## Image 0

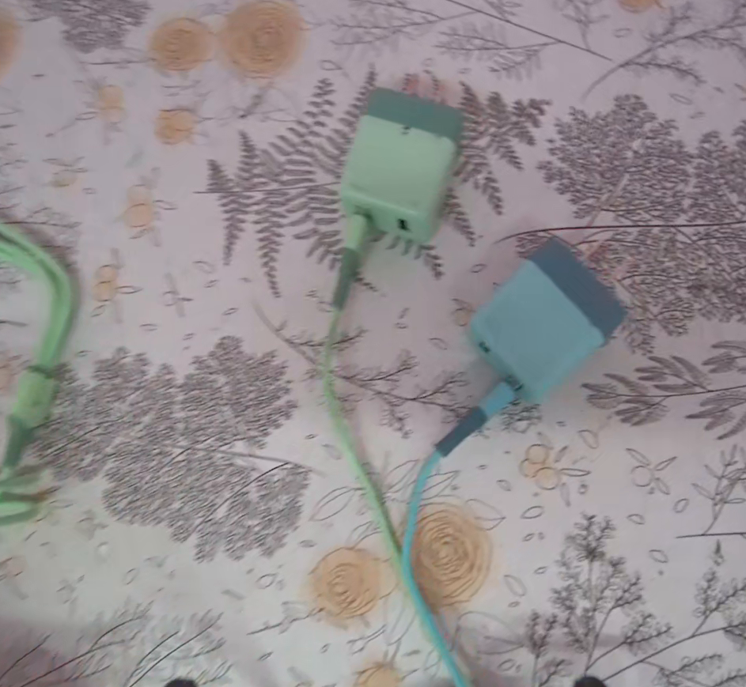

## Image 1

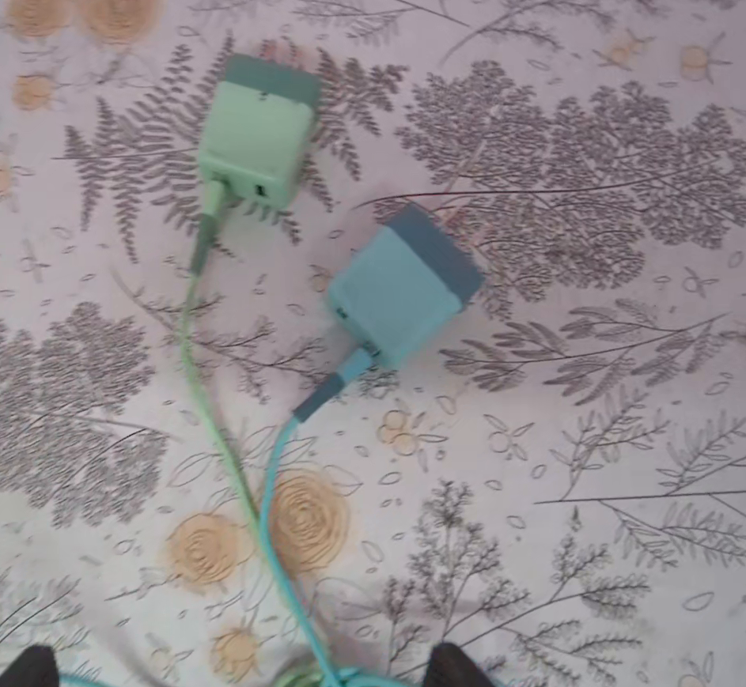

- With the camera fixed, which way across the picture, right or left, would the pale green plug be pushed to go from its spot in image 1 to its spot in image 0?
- right
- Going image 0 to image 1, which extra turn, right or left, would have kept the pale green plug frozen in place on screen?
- left
